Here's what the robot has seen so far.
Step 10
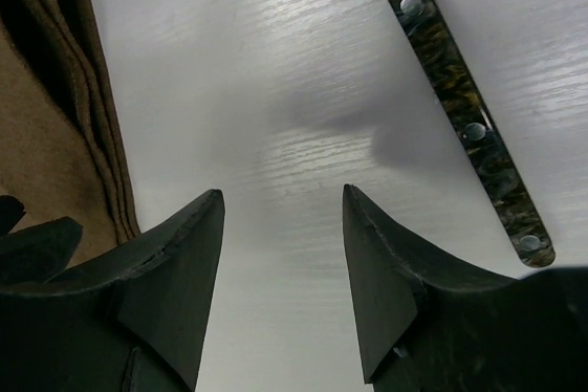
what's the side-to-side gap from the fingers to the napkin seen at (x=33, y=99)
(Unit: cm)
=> Approximately 13.4 cm left.
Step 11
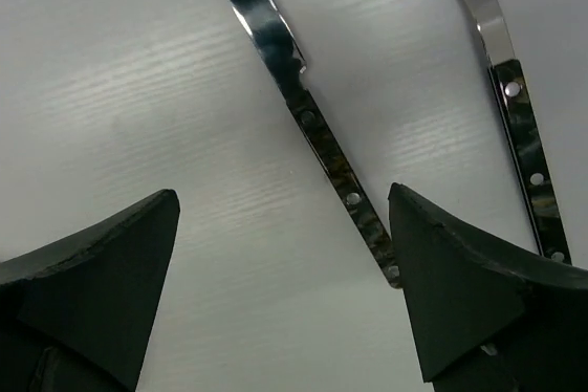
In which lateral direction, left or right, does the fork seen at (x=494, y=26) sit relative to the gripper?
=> My answer: right.
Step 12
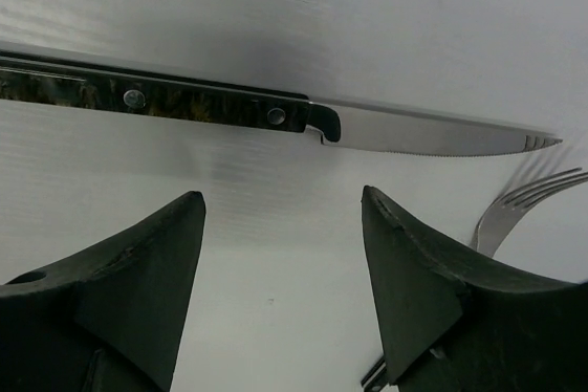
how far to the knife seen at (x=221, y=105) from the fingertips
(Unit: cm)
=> About 3.9 cm from the knife seen at (x=221, y=105).
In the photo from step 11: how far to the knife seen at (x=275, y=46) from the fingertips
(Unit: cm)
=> 7.8 cm from the fingertips.
